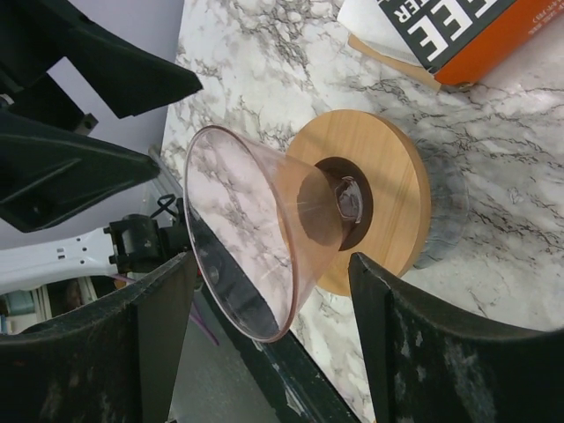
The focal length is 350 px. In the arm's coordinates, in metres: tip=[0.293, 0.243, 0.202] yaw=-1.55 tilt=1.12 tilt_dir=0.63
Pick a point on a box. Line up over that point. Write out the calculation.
Box: at (459, 39)
Spot straight below the gripper: (380, 242)
Offset right in the picture ≈ 0.024 m
Offset up in the picture ≈ 0.124 m
Picture right, in the arm's axes = (cos(yaw), sin(yaw)) = (cos(-1.55), sin(-1.55)) = (0.021, -1.000)
Picture up, in the arm's axes = (-sin(yaw), cos(yaw)) = (1.000, 0.021)
Move = offset right × picture right + offset up × picture up = 0.024 × (0.021, -1.000) + 0.124 × (1.000, 0.021) = (0.125, -0.021) m
Target = tip + move = (0.293, 0.243) + (0.125, -0.021) = (0.418, 0.222) m
Length of the move = √(0.125² + (-0.021)²) = 0.127 m
Lined up before the move (within 0.02 m)? 0.127 ≥ 0.02, so no
